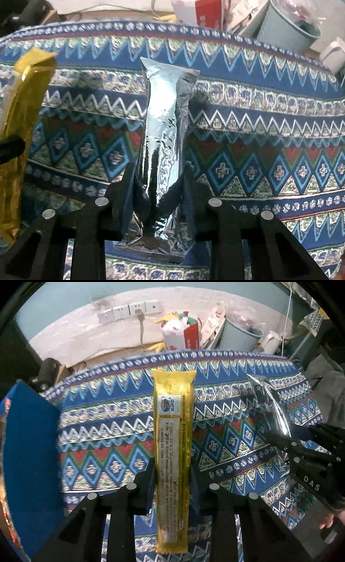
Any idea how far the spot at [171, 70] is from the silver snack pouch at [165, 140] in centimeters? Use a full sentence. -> A straight line from the spot at [171, 70] to the silver snack pouch at [165, 140] would be 5.3 cm long.
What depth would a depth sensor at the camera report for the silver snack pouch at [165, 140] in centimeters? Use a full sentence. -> The silver snack pouch at [165, 140] sits 10.7 cm from the camera.
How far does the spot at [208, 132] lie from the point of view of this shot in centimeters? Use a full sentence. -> The depth at the spot at [208, 132] is 18.6 cm.
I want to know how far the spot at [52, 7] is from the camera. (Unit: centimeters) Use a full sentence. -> Measured from the camera, the spot at [52, 7] is 59.5 cm away.
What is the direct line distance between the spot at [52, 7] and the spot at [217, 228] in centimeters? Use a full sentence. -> The direct distance between the spot at [52, 7] and the spot at [217, 228] works out to 114.9 cm.
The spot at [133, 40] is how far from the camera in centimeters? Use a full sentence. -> The spot at [133, 40] is at a depth of 19.3 cm.
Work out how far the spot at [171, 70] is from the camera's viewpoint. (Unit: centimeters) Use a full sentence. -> From the viewpoint of this photo, the spot at [171, 70] is 12.2 cm away.
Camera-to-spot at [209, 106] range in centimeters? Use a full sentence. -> In camera coordinates, the spot at [209, 106] has a depth of 19.1 cm.
